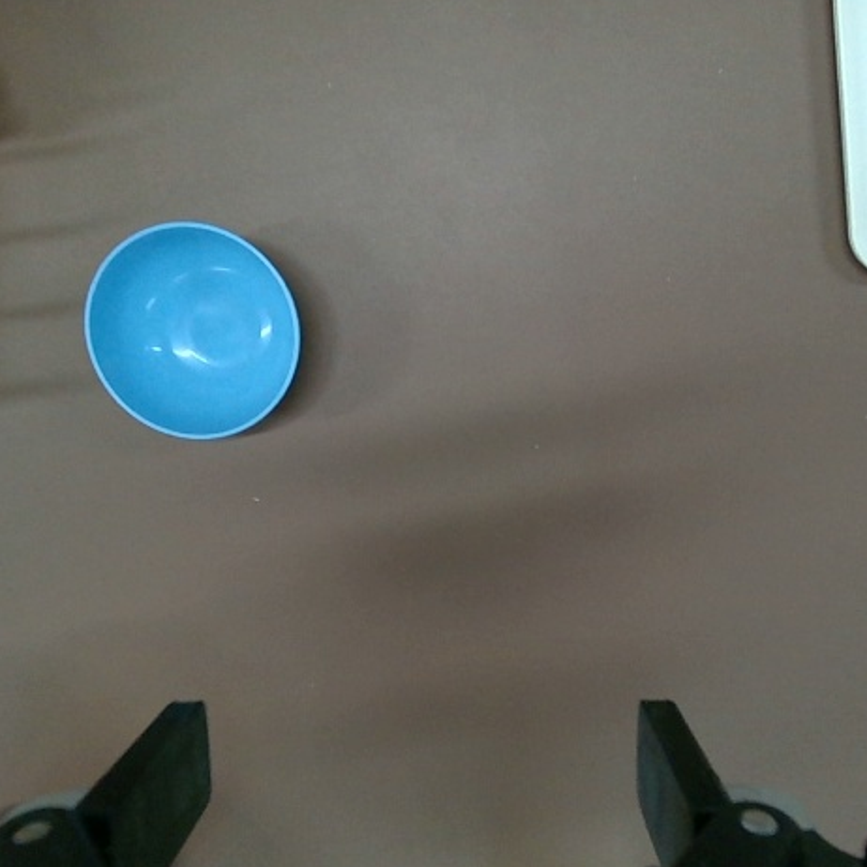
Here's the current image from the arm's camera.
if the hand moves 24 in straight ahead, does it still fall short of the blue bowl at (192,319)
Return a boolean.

false

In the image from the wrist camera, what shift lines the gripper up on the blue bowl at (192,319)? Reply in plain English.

To line the gripper up with the blue bowl at (192,319), it should move 7.0 in left and 4.5 in up.

